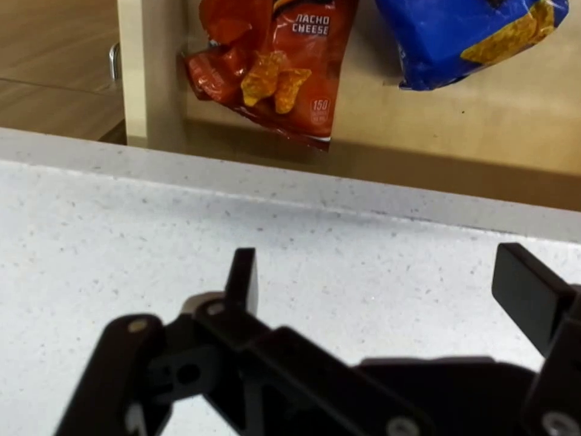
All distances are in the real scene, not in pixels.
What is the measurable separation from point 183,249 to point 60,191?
0.065 m

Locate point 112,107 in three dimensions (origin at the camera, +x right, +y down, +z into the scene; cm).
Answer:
(-14.5, -9.0, 36.1)

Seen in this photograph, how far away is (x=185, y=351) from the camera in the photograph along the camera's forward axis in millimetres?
113

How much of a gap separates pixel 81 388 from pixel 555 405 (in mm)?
87

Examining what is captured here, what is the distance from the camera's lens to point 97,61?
0.459 meters

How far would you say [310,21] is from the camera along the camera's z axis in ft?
0.928

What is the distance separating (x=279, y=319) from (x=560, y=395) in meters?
0.182

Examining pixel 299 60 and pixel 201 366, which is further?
pixel 299 60

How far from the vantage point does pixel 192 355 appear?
4.48 inches

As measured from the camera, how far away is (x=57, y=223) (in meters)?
0.227

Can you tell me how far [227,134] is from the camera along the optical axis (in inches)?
14.03

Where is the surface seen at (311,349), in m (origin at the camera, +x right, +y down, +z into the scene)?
(0.004, 0.027, 0.092)

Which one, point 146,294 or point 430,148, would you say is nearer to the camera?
point 146,294

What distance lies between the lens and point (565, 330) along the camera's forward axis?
97 mm

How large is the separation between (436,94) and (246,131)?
0.149 meters

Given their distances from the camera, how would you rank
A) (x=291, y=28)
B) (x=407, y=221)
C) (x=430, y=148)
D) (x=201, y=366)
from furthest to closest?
(x=430, y=148) → (x=291, y=28) → (x=407, y=221) → (x=201, y=366)

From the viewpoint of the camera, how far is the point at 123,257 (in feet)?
0.770

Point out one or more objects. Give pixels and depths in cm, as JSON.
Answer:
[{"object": "red bag", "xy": [288, 72], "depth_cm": 30.0}]
